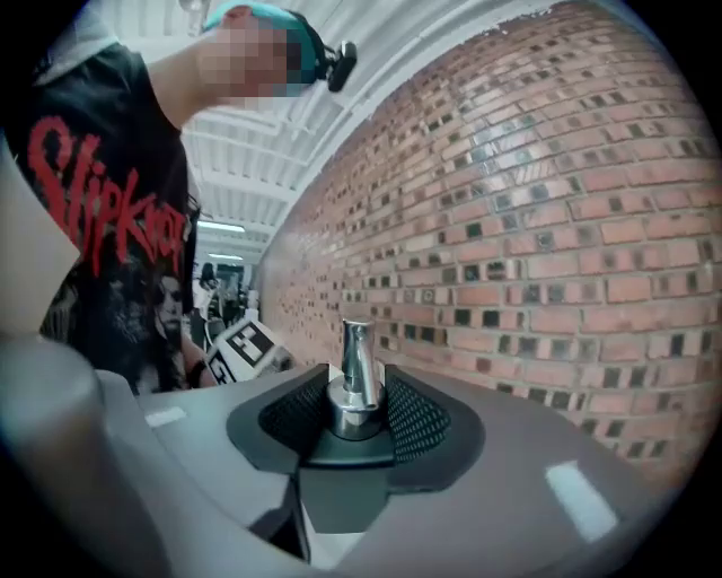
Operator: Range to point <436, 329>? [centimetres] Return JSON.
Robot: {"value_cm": 49.0}
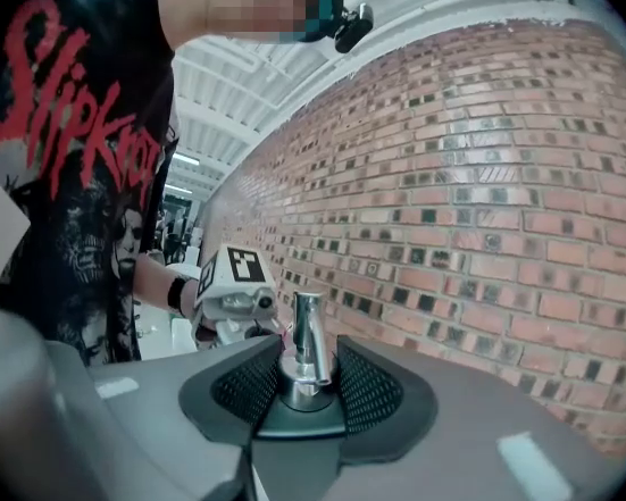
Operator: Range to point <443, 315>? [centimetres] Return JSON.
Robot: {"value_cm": 36.7}
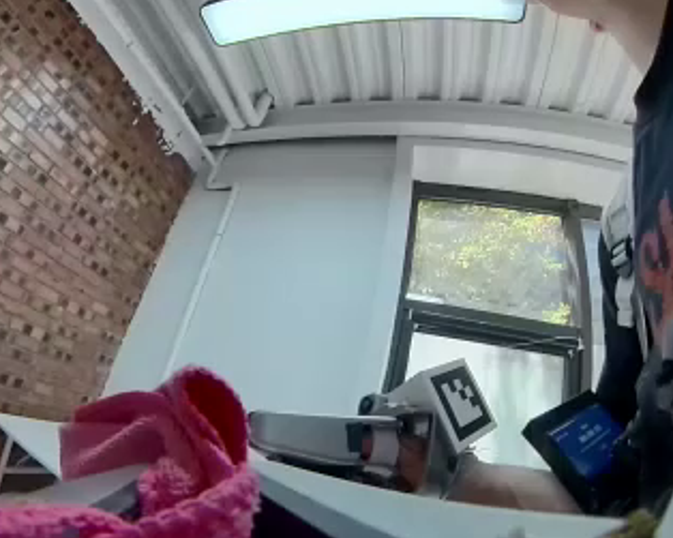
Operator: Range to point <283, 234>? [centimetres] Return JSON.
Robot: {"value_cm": 172.7}
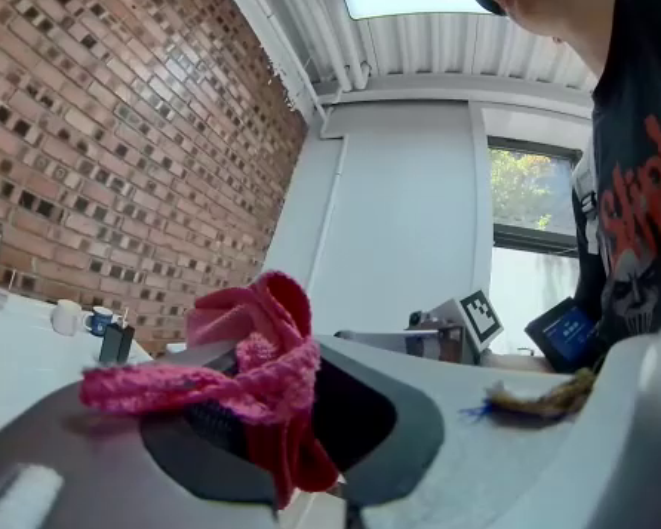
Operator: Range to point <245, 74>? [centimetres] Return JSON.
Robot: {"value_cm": 93.3}
